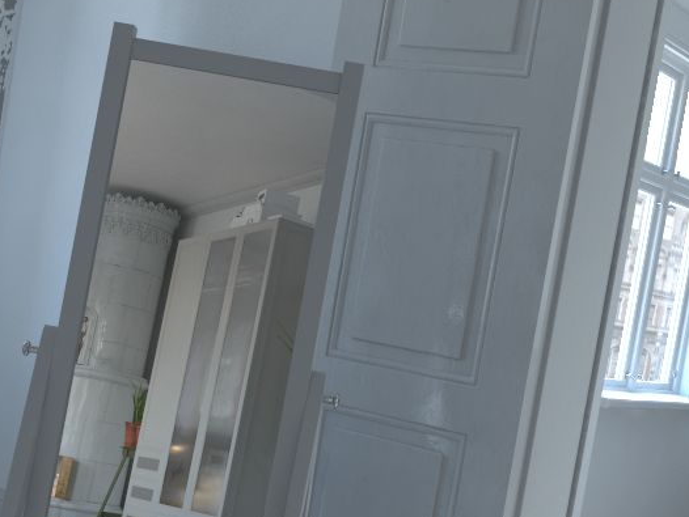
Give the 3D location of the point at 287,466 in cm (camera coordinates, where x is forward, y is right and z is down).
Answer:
(219, -11, 39)

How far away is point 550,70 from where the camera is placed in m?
2.64

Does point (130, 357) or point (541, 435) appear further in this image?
point (541, 435)

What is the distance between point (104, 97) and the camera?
2309mm

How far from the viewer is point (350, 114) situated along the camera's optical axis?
226cm

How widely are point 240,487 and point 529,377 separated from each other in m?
0.76

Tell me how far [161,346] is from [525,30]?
112 cm

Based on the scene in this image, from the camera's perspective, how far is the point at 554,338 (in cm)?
267

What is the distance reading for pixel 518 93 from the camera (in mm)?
2682

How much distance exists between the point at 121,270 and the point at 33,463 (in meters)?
0.40

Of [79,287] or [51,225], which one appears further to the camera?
[51,225]

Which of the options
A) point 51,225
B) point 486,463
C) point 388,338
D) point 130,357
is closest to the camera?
point 130,357

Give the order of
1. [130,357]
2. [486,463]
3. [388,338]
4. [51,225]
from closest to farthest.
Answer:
[130,357] < [486,463] < [388,338] < [51,225]

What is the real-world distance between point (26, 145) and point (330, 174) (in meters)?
2.14

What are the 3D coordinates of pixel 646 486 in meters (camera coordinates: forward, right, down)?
(5.76, 1.54, 1.16)

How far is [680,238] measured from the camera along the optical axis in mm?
5857

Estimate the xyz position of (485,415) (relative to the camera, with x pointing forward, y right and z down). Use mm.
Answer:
(2644, 324, 361)

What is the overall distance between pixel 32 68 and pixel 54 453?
2.21 meters

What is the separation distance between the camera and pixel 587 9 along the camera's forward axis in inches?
103

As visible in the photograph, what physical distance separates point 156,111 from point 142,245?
0.85ft

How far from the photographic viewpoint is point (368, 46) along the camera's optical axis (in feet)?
9.54

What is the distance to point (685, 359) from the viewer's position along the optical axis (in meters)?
5.96
